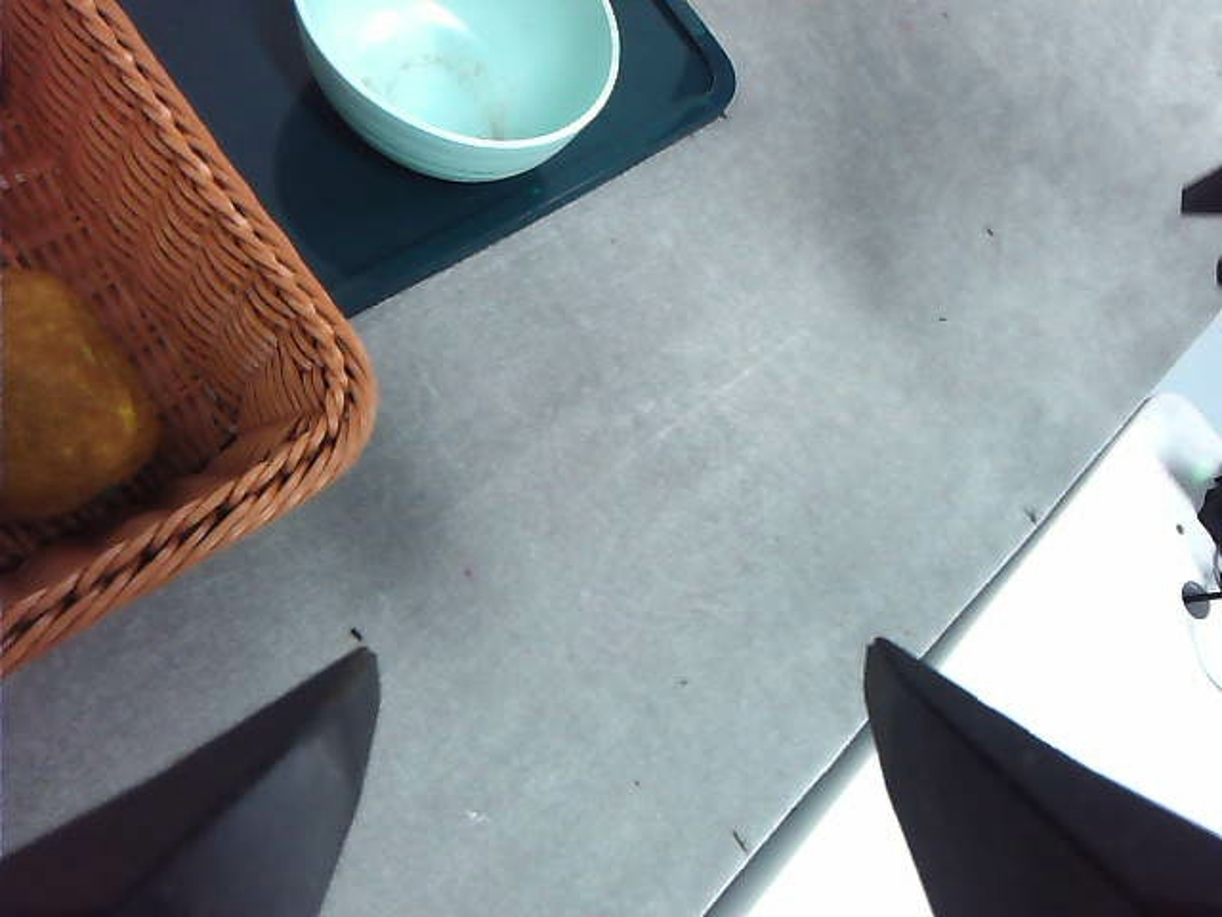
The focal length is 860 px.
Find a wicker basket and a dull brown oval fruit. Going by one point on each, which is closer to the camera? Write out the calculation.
Wicker basket: pixel (231, 344), depth: about 27.6 cm
Dull brown oval fruit: pixel (58, 409), depth: about 23.1 cm
Comparison: 23.1 < 27.6
Closer: dull brown oval fruit
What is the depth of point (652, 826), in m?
0.31
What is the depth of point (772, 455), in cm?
38.0
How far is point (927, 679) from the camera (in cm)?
10.7
